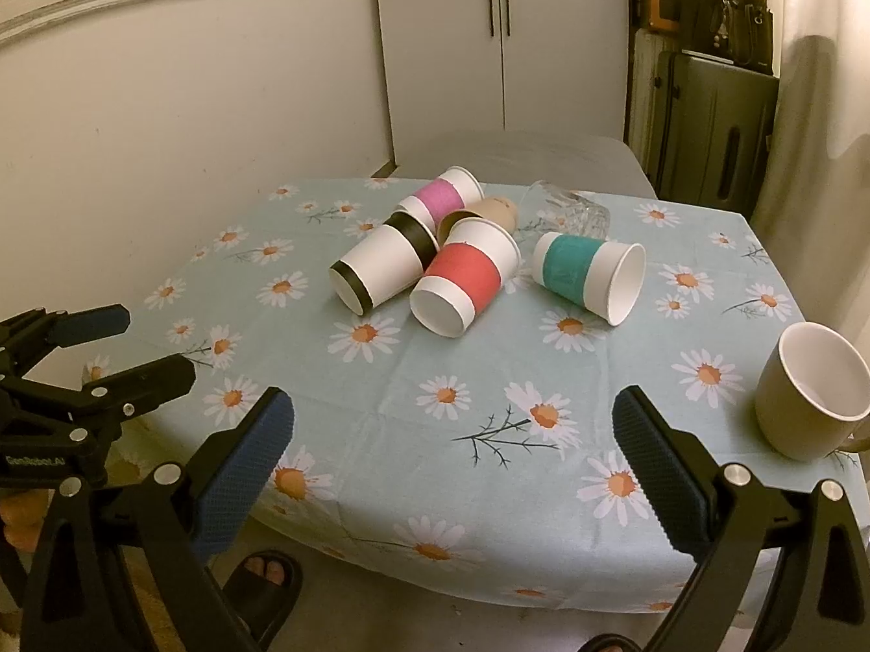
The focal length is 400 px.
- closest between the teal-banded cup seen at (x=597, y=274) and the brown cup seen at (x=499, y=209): the teal-banded cup
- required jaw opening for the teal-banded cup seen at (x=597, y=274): 6.0 centimeters
